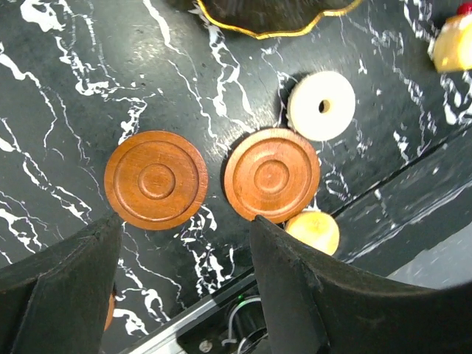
the white donut at (321, 101) est. width ... 0.070 meters
distance between the white donut at (321, 101) and the brown saucer at (156, 172) ... 0.191 meters
